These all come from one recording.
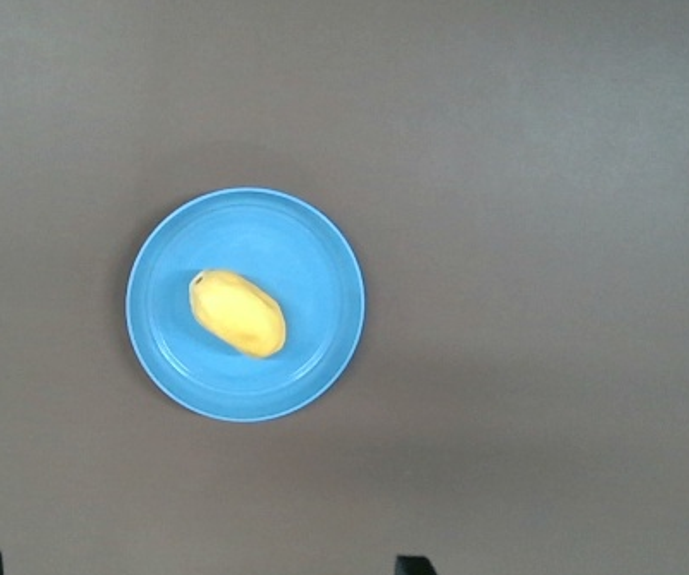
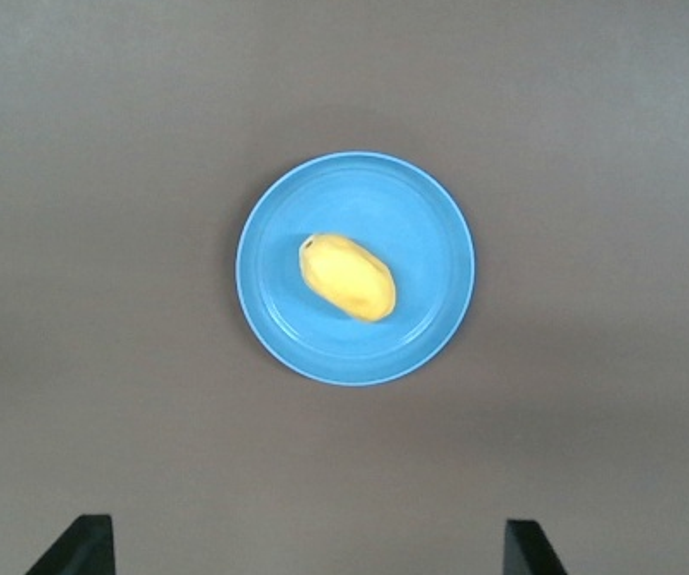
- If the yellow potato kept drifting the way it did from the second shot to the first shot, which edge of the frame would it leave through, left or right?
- left
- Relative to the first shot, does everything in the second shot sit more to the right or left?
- right
